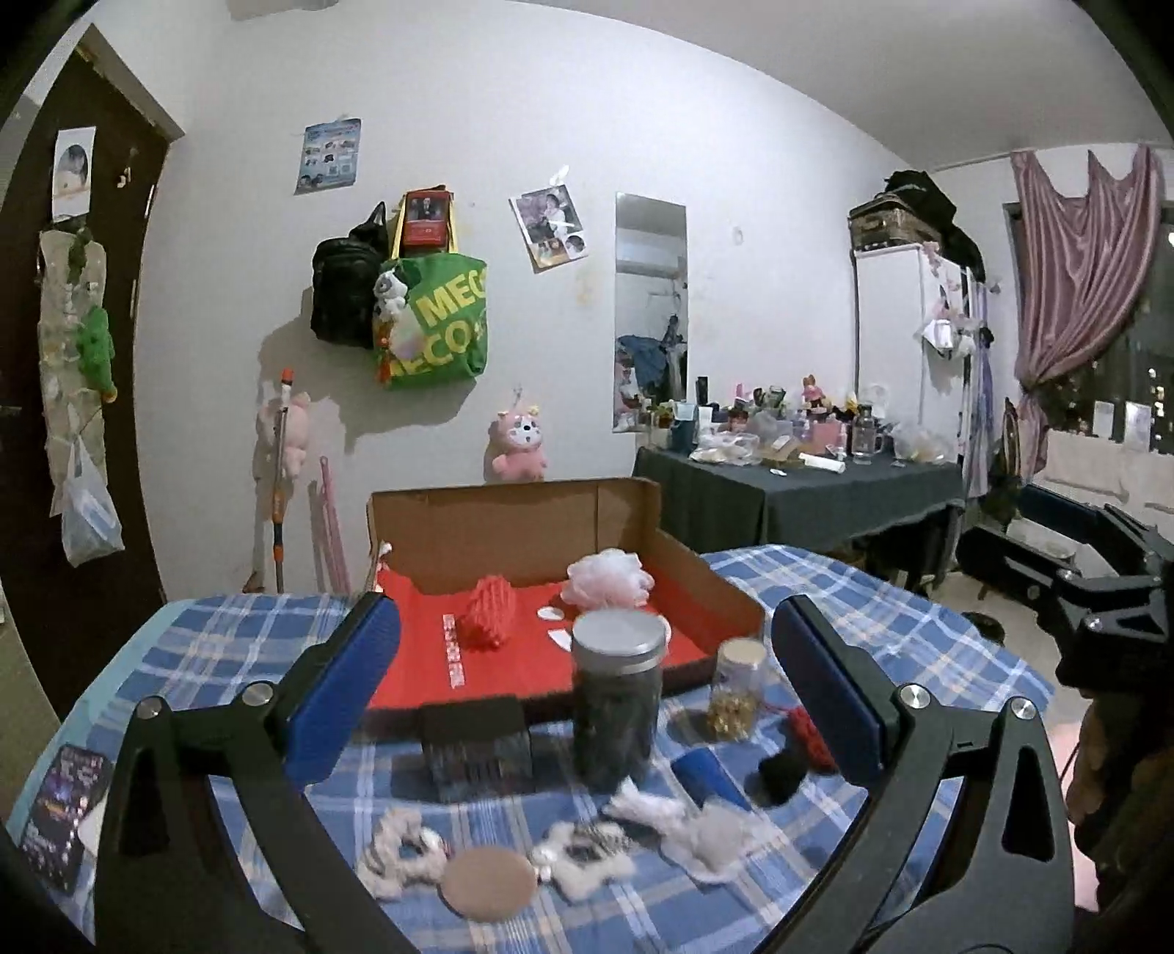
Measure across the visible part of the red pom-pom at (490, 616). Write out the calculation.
Actual span ~ 4.9 cm
Edge pixels: (468, 604), (511, 628)
Span in the image = sqrt((511 - 468)**2 + (628 - 604)**2) = 49 px
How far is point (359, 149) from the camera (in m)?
1.068
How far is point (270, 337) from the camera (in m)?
1.108
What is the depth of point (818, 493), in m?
1.029
